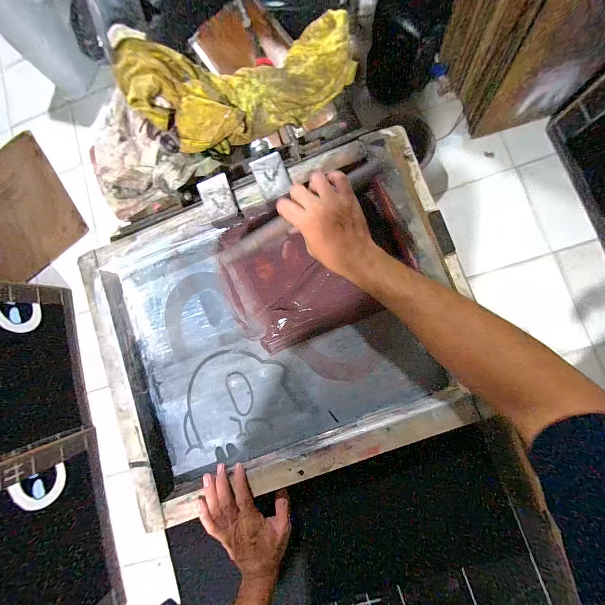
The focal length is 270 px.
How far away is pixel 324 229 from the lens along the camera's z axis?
335mm

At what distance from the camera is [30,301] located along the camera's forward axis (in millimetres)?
1201

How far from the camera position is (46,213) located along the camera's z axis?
4.561ft

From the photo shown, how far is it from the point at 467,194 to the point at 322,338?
1.051 metres

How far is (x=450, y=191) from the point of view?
1127 mm

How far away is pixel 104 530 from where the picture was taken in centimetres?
120.0

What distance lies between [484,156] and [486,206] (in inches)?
9.38

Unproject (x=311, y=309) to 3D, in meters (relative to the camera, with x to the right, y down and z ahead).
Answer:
(0.016, 0.013, 0.462)

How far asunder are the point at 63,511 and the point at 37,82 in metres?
2.124

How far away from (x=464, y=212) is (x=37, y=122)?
86.38 inches

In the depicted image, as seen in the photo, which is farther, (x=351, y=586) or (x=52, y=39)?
(x=52, y=39)

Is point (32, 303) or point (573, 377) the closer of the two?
point (573, 377)

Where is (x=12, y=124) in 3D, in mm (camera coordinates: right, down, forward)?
(-1565, -962, 1438)

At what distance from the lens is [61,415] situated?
1.214 m

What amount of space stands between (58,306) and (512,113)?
2.158 meters

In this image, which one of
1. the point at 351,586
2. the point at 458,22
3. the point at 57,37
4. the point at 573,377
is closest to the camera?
the point at 573,377

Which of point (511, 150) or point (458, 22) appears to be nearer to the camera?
point (458, 22)

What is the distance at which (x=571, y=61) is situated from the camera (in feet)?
2.908

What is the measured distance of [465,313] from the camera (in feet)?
0.892

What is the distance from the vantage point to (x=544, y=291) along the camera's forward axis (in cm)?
111.4

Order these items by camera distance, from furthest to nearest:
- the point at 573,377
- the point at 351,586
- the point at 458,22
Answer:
the point at 458,22 → the point at 351,586 → the point at 573,377

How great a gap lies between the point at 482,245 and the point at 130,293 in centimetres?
128.6

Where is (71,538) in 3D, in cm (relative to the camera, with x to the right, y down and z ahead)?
(-98.3, 100.2, 113.2)
